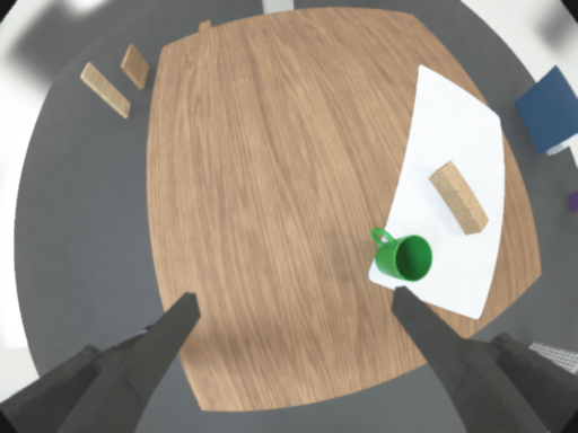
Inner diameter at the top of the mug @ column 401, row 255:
7cm
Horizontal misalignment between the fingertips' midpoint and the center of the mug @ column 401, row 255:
18cm
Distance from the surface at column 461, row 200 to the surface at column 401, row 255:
17cm
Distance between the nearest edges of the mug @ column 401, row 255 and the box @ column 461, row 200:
15cm
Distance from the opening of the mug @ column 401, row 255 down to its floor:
9cm
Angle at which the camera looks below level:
79 deg
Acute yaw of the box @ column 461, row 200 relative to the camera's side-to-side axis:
54 deg
